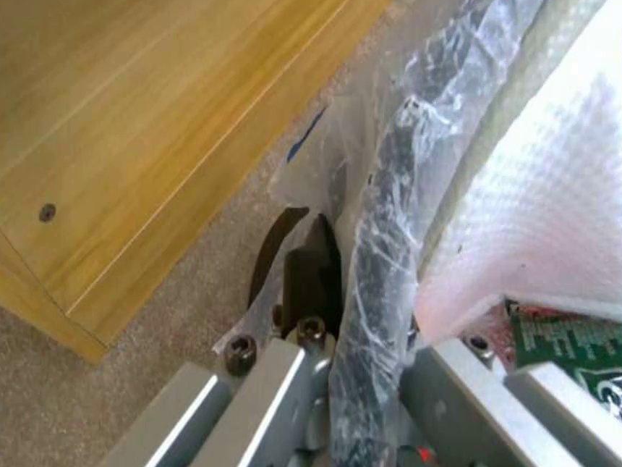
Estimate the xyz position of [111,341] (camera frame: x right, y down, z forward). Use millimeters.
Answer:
(-201, 81, 344)

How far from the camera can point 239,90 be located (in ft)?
1.219

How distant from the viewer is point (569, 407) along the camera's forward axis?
0.251 ft

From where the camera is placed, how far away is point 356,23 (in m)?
0.508

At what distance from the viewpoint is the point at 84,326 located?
298 mm

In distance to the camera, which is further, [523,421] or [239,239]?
[239,239]

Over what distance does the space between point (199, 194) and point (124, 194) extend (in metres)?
0.073

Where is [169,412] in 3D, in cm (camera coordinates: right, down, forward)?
(-3.1, 2.9, 7.4)

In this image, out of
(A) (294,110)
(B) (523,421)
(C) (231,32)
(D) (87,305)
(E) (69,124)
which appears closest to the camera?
(B) (523,421)

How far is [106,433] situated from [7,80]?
0.893ft

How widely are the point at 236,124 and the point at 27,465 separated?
0.308 meters

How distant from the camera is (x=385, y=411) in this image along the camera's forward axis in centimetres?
9.3

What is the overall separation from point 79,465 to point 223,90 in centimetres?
30.4

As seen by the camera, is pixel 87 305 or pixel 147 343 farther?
pixel 147 343

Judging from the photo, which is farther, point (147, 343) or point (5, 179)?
point (147, 343)

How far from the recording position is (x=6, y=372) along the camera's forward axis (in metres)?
0.330

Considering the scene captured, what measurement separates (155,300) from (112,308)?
5.3 centimetres

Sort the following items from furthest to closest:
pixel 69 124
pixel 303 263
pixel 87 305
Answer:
1. pixel 69 124
2. pixel 87 305
3. pixel 303 263

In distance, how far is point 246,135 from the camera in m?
0.390

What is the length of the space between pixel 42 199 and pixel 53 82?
100 mm

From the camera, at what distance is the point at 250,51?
1.289 feet

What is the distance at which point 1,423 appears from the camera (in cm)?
31.5

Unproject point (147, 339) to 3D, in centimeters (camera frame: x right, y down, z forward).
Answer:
(-17.0, 8.2, 35.9)
